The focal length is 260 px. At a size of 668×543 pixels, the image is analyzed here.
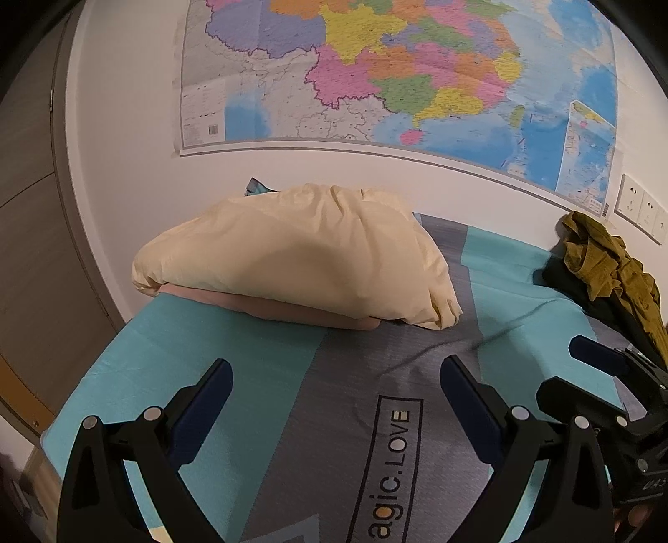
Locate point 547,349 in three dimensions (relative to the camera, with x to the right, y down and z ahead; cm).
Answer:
(26.8, 7.8, 23.3)

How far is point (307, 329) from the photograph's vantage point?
0.861 ft

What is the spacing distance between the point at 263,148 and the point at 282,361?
1.297ft

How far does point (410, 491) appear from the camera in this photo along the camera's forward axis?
0.447 ft

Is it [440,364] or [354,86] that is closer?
[440,364]

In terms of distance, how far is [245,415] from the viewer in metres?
0.182

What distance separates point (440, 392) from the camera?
20.6 cm

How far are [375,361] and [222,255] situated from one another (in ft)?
0.613

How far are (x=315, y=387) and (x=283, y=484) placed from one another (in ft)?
0.296

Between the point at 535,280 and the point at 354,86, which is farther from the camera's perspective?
the point at 535,280

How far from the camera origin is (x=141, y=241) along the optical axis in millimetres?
696

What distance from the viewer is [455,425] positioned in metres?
0.177

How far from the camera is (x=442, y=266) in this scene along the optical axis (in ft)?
0.931

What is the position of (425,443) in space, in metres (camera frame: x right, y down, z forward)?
(0.073, 0.124, 0.168)

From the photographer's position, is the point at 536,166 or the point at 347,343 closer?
the point at 347,343

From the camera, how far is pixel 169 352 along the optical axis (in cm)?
22.3

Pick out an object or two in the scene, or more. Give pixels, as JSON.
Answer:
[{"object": "wall sockets", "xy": [643, 209]}]

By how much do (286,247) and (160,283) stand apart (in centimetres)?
19.6
